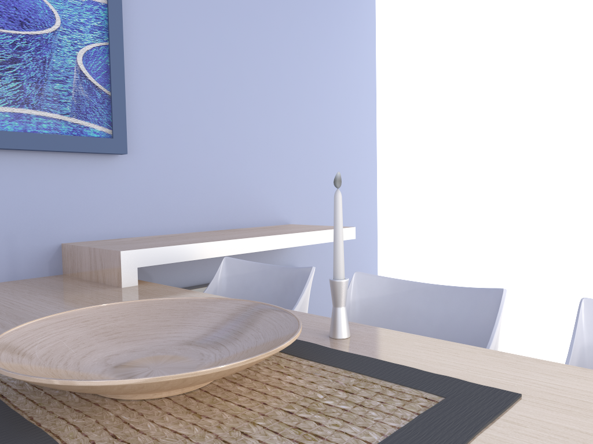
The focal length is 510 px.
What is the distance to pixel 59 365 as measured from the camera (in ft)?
2.68

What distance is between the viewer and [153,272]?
7.56 ft

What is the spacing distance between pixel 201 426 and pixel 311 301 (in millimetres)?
2453

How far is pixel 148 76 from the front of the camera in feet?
7.41

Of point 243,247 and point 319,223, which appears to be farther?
point 319,223

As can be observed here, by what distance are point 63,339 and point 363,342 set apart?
1.85 feet

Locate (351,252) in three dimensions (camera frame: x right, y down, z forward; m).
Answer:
(0.36, 0.20, 3.38)

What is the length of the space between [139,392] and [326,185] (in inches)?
101

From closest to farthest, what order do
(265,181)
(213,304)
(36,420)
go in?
(36,420) → (213,304) → (265,181)

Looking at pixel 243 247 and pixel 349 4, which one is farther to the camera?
pixel 349 4

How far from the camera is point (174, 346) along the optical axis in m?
0.97

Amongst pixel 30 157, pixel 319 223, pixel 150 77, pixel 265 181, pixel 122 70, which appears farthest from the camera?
pixel 319 223

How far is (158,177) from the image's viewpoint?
2308 mm

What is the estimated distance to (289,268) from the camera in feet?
5.69

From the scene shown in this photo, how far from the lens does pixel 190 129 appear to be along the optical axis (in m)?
2.43

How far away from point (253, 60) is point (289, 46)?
0.31 metres

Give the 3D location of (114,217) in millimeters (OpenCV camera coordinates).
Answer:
(-766, -21, 2159)

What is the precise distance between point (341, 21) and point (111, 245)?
2158 mm

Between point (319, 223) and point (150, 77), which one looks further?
point (319, 223)

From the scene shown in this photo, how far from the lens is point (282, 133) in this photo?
2.88 metres

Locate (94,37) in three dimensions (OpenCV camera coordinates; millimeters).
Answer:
(-790, -720, 2004)

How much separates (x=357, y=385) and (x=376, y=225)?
2830 mm

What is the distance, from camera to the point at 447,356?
94 centimetres
